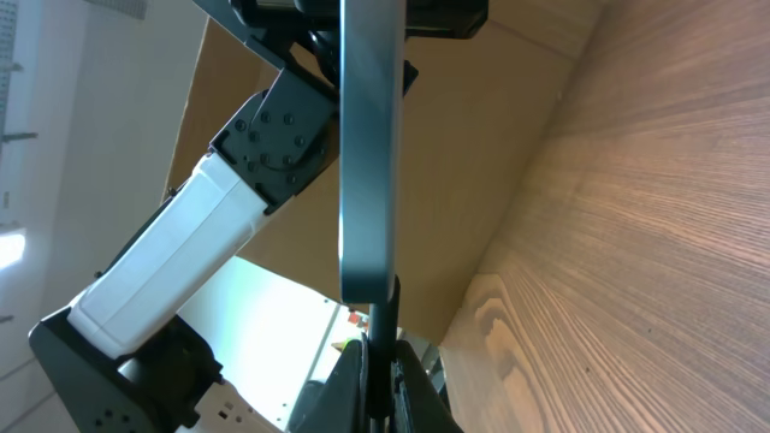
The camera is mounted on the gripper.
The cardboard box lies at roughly 80.1 cm from the camera.
